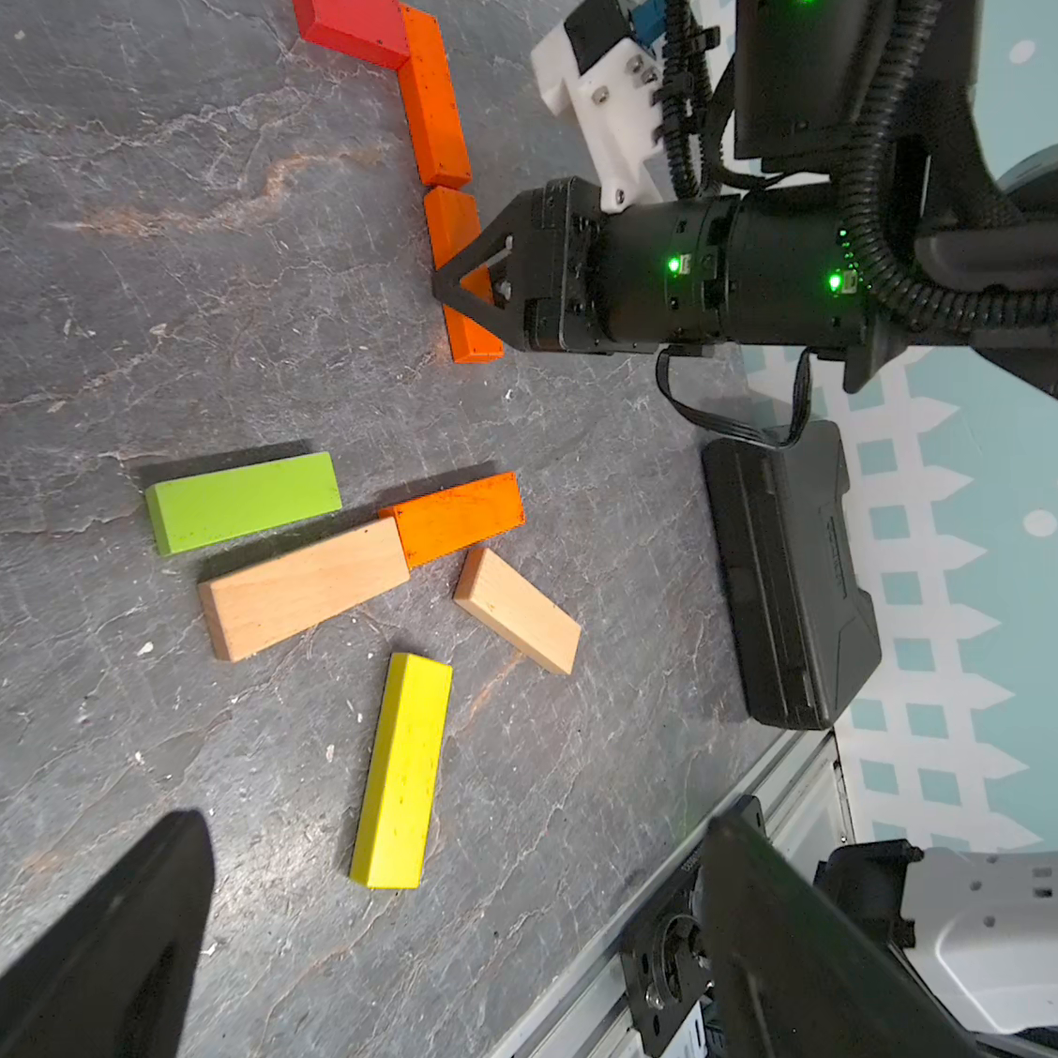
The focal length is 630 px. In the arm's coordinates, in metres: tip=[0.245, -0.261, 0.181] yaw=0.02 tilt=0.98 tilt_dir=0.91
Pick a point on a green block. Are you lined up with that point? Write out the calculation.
Green block: pixel (214, 507)
Spot straight below the gripper: (113, 742)
Offset right in the picture ~ 0.023 m
Offset up in the picture ~ 0.078 m
Picture right, in the arm's axes = (cos(yaw), sin(yaw)) = (cos(0.02), sin(0.02)) = (1.000, 0.020)
Picture up, in the arm's axes = (-sin(yaw), cos(yaw)) = (-0.020, 1.000)
Move = offset right * picture right + offset up * picture up = 0.023 * (1.000, 0.020) + 0.078 * (-0.020, 1.000) = (0.021, 0.078) m
New position = tip + move = (0.245, -0.261) + (0.021, 0.078) = (0.266, -0.183) m
Length of the move = sqrt(0.021**2 + 0.078**2) = 0.081 m
Lined up (within 0.02 m)? 0.081 >= 0.02, so no
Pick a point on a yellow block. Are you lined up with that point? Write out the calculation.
Yellow block: pixel (408, 742)
Spot straight below the gripper: (113, 742)
Offset right in the picture ~ 0.118 m
Offset up in the picture ~ -0.008 m
Picture right, in the arm's axes = (cos(yaw), sin(yaw)) = (cos(0.02), sin(0.02)) = (1.000, 0.020)
Picture up, in the arm's axes = (-sin(yaw), cos(yaw)) = (-0.020, 1.000)
Move = offset right * picture right + offset up * picture up = 0.118 * (1.000, 0.020) + (-0.008) * (-0.020, 1.000) = (0.118, -0.006) m
New position = tip + move = (0.245, -0.261) + (0.118, -0.006) = (0.363, -0.267) m
Length of the move = sqrt(0.118**2 + (-0.006)**2) = 0.118 m
Lined up (within 0.02 m)? 0.118 >= 0.02, so no
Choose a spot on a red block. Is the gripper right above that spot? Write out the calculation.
Red block: pixel (352, 20)
Spot straight below the gripper: (113, 742)
Offset right in the picture ~ 0.067 m
Offset up in the picture ~ 0.317 m
Picture right, in the arm's axes = (cos(yaw), sin(yaw)) = (cos(0.02), sin(0.02)) = (1.000, 0.020)
Picture up, in the arm's axes = (-sin(yaw), cos(yaw)) = (-0.020, 1.000)
Move = offset right * picture right + offset up * picture up = 0.067 * (1.000, 0.020) + 0.317 * (-0.020, 1.000) = (0.061, 0.318) m
New position = tip + move = (0.245, -0.261) + (0.061, 0.318) = (0.306, 0.057) m
Length of the move = sqrt(0.061**2 + 0.318**2) = 0.324 m
Lined up (within 0.02 m)? 0.324 >= 0.02, so no
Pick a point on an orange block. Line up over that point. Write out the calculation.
Orange block: pixel (452, 520)
Spot straight below the gripper: (113, 742)
Offset right in the picture ~ 0.142 m
Offset up in the picture ~ 0.088 m
Picture right, in the arm's axes = (cos(yaw), sin(yaw)) = (cos(0.02), sin(0.02)) = (1.000, 0.020)
Picture up, in the arm's axes = (-sin(yaw), cos(yaw)) = (-0.020, 1.000)
Move = offset right * picture right + offset up * picture up = 0.142 * (1.000, 0.020) + 0.088 * (-0.020, 1.000) = (0.140, 0.091) m
New position = tip + move = (0.245, -0.261) + (0.140, 0.091) = (0.385, -0.170) m
Length of the move = sqrt(0.140**2 + 0.091**2) = 0.167 m
Lined up before moving (within 0.02 m)? 0.167 >= 0.02, so no
